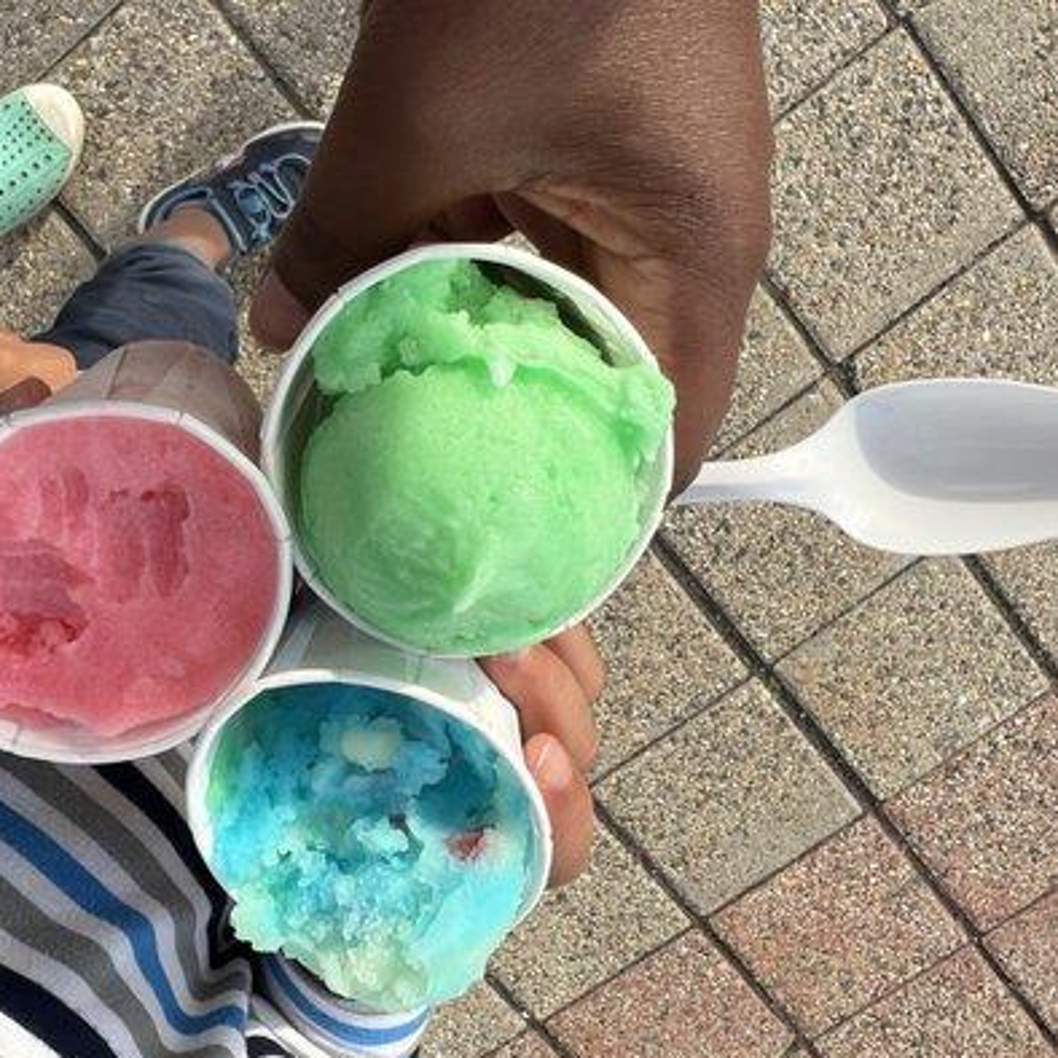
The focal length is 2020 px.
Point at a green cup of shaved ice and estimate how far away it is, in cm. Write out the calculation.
Location: (468, 449)
Endpoints: (404, 643), (533, 256)
Size in pixels = √((533 - 404)² + (643 - 256)²) = 408 px
Real size ≈ 8.2 cm
Distance from the camera = focal length × real size / size in pixels = 2020 × 8.2 / 408 = 40.6 cm
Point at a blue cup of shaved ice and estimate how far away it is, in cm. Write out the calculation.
Location: (371, 817)
Endpoints: (280, 645), (468, 984)
Size in pixels = √((468 - 280)² + (984 - 645)²) = 388 px
Real size ≈ 8.4 cm
Distance from the camera = focal length × real size / size in pixels = 2020 × 8.4 / 388 = 43.7 cm
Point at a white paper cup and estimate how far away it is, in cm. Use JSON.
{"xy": [138, 398], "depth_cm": 42.2}
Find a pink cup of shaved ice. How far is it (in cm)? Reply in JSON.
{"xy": [98, 565], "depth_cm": 42.5}
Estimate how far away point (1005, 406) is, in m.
0.61
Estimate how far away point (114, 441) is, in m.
0.42
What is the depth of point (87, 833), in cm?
51.0
